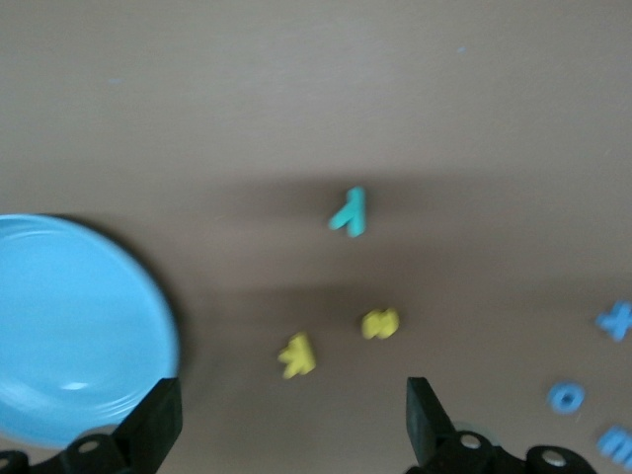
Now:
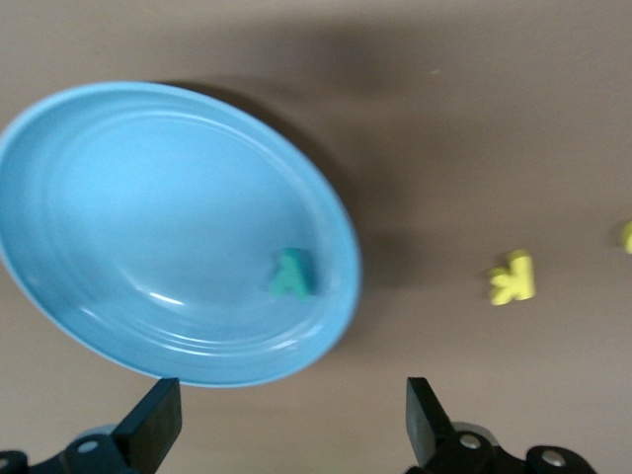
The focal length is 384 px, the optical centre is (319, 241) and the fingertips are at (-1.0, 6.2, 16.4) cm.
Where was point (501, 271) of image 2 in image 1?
[285, 349]
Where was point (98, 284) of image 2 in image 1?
out of view
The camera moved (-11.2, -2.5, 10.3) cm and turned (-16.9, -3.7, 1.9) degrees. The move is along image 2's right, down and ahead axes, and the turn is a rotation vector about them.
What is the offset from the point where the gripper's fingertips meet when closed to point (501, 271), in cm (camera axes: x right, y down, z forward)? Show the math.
In image 1: (285, 349)
Lens distortion: small
Without the rotation = (285, 349) rotated by (16.9, 3.7, -1.9) degrees = (312, 233)
Shift in x = 312 - 501 = -189 px
Pixels from centre = 312 - 319 = -7 px
Depth = (focal length · move right - pixels from centre · move ahead) / shift = (384 · (-11.2) - (-7) · 10.3) / (-189) = (-4300.8 - (-72.1)) / (-189) = -4228.7 / (-189) = 22.4 cm
Right of the camera = (x - centre x) · depth / focal length = (501 - 319) · 22.4 / 384 = 10.6 cm
Down from the camera = (y - centre y) · depth / focal length = (271 - 241) · 22.4 / 384 = 1.8 cm
From the fingertips = (right, down, depth) - fingertips = (10.6, 1.8, 22.4) - (-1.0, 6.2, 16.4) = (11.6, -4.4, 6.0) cm
Would closing now pinch that exact spot? no
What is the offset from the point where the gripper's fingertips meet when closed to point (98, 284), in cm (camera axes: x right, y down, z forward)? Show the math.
In image 1: out of view, so can't triangulate
Depth by eye ≈ 23.6 cm
Right of the camera = (x - centre x) · depth / focal length = (98 - 319) · 23.6 / 384 = -13.6 cm
Down from the camera = (y - centre y) · depth / focal length = (284 - 241) · 23.6 / 384 = 2.6 cm
From the fingertips = (right, down, depth) - fingertips = (-13.6, 2.6, 23.6) - (-1.0, 6.2, 16.4) = (-12.6, -3.6, 7.2) cm
Would closing now pinch that exact spot? no
